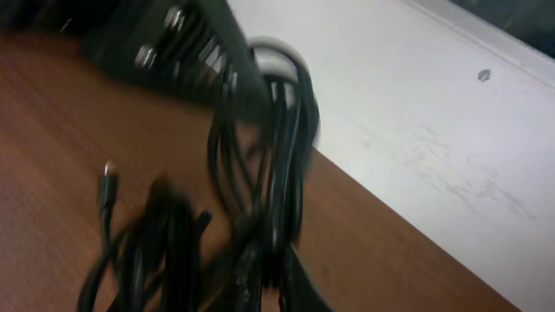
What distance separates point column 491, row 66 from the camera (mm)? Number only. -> 455
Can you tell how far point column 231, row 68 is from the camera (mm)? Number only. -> 114
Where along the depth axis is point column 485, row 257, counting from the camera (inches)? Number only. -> 23.4
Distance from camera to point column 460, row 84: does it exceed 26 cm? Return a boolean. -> true
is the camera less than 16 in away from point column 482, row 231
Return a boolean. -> false
